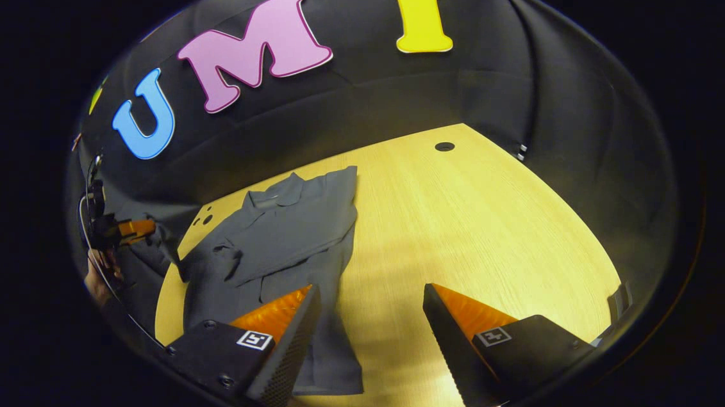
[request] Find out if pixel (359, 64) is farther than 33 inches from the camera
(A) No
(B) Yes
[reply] A
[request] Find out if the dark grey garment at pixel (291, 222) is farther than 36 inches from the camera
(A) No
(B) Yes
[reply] A
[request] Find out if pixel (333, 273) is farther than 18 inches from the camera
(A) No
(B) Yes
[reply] A
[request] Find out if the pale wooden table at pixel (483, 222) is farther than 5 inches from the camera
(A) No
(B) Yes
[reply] B
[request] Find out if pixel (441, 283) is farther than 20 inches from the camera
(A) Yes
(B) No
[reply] B
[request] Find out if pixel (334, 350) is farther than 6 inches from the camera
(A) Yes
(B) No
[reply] A
